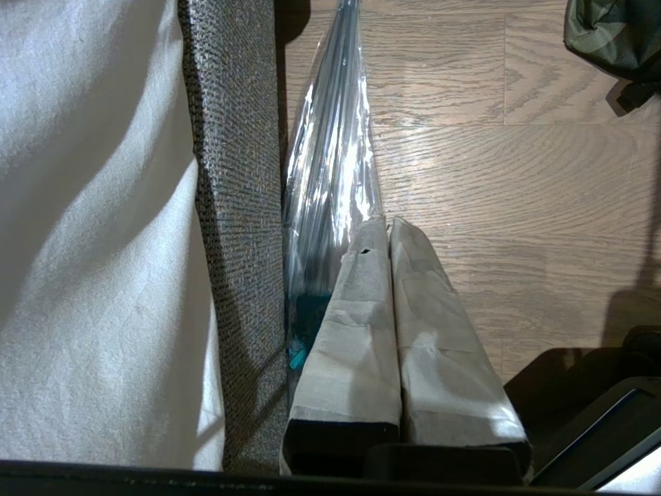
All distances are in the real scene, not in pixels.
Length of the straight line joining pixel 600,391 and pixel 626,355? roughly 5.8 cm
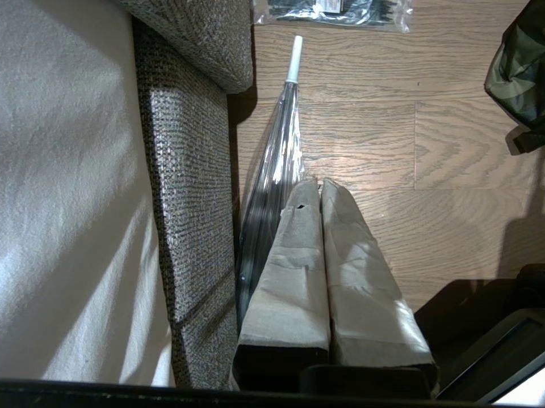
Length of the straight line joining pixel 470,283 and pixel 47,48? roughly 58.6 cm
